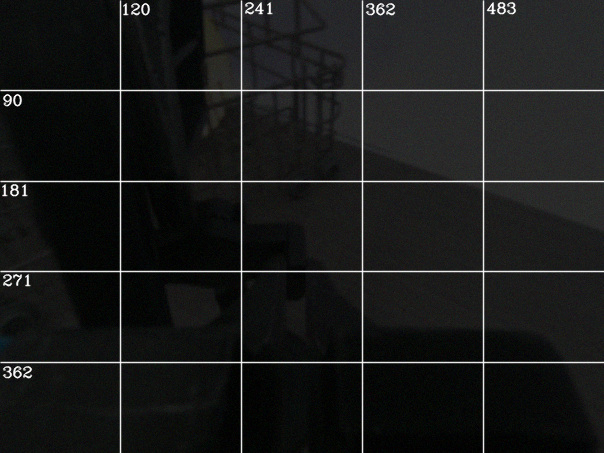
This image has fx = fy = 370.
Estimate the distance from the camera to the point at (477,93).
Roughly 47.1 centimetres.

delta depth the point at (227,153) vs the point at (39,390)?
Looks like 53.4 centimetres.

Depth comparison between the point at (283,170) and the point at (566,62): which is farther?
The point at (283,170) is further.

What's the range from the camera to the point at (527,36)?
40.7 centimetres, roughly.

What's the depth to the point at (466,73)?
46.5 centimetres, roughly.

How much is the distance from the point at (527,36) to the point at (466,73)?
Best guess: 7.3 centimetres.

